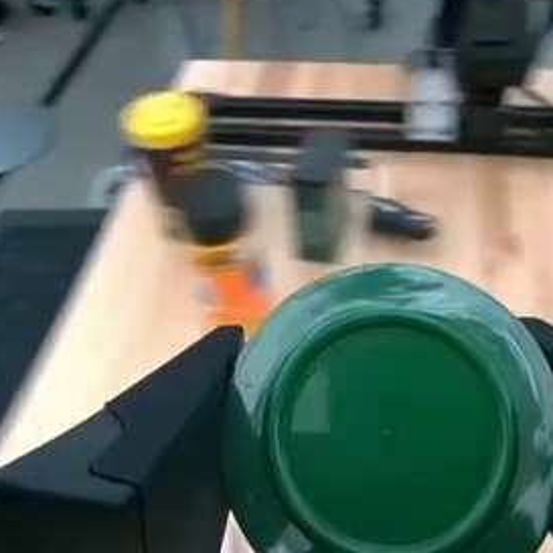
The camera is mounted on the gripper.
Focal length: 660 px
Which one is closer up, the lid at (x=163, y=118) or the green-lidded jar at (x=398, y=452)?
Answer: green-lidded jar
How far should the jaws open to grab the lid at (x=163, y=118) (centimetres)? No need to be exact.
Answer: 5
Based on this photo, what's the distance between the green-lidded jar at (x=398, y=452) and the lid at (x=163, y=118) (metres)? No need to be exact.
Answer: 0.40
